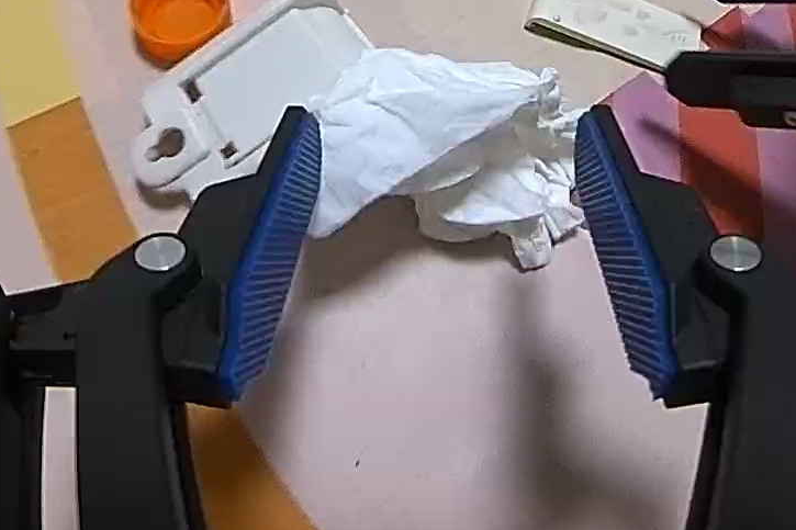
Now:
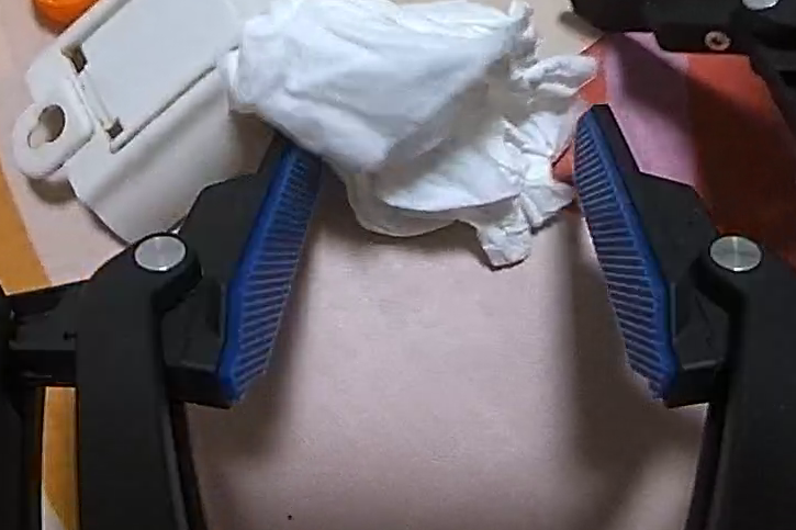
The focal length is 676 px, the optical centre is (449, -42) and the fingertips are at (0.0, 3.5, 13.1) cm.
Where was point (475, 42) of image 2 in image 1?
[511, 92]
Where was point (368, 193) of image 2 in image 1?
[430, 209]
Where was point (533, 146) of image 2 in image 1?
[556, 178]
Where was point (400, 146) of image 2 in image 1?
[443, 163]
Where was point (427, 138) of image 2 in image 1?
[469, 163]
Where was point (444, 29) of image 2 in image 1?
[488, 82]
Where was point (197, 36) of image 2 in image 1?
[300, 79]
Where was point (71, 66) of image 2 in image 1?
[187, 97]
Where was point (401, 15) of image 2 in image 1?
[456, 70]
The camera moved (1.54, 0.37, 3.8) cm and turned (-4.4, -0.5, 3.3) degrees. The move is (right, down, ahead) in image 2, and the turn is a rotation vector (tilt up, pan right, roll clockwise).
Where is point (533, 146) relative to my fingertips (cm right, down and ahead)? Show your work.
In image 1: (556, 178)
Lens distortion: too large to triangulate
Depth ≈ 12.9 cm
Right of the camera = (x - centre x) · depth / focal length = (533 - 449) · 12.9 / 676 = 1.6 cm
Down from the camera = (y - centre y) · depth / focal length = (146 - (-42)) · 12.9 / 676 = 3.6 cm
Offset = (right, down, depth) - fingertips = (1.6, 3.6, 12.9) - (0.0, 3.5, 13.1) = (1.6, 0.1, -0.2) cm
Between the fingers? yes
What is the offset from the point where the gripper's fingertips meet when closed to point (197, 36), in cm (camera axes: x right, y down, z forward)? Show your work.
In image 1: (300, 79)
Lens distortion: too large to triangulate
Depth ≈ 11.7 cm
Right of the camera ≈ -4.6 cm
Down from the camera ≈ 1.4 cm
Offset = (right, down, depth) - fingertips = (-4.6, 1.4, 11.7) - (0.0, 3.5, 13.1) = (-4.6, -2.1, -1.4) cm
Between the fingers? no
